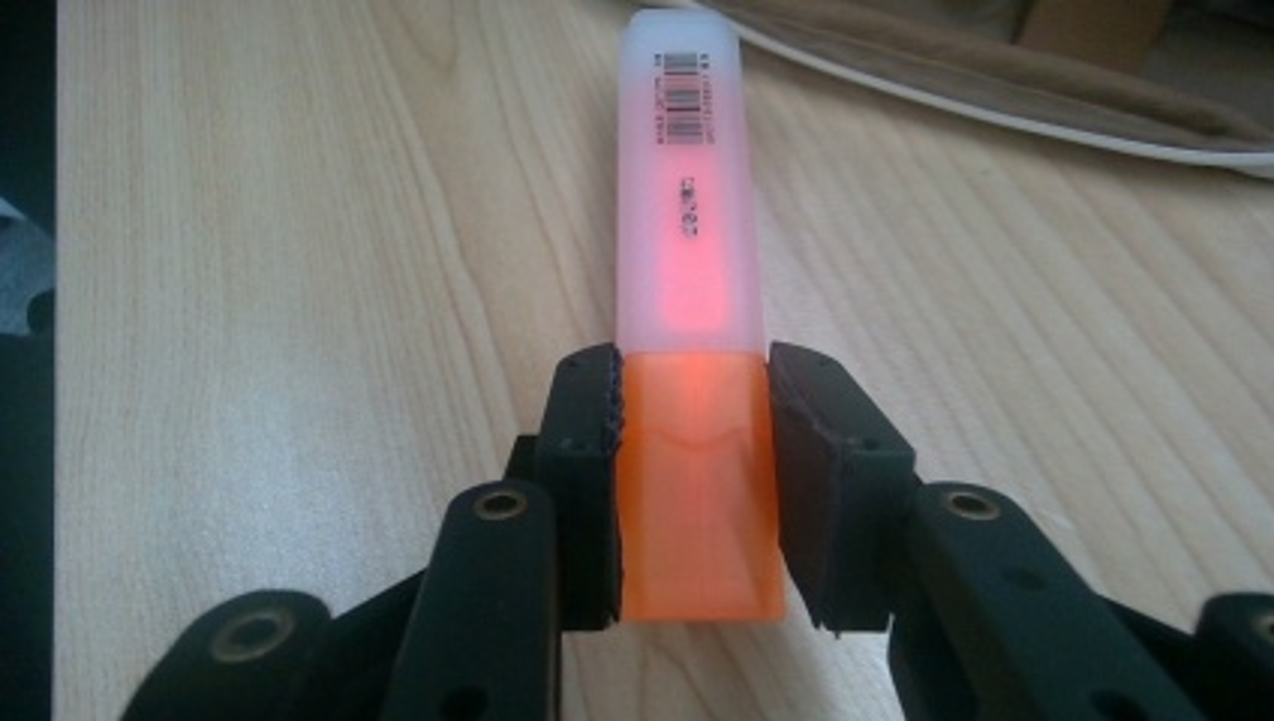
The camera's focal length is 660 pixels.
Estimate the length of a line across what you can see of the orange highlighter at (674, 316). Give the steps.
True size ≈ 2.0 cm
Opposite edges: (617, 319), (758, 312)
Size in the image = √((758 - 617)² + (319 - 312)²) = 141 px
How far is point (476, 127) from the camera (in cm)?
15.8
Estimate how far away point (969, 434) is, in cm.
12.2
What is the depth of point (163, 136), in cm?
16.2
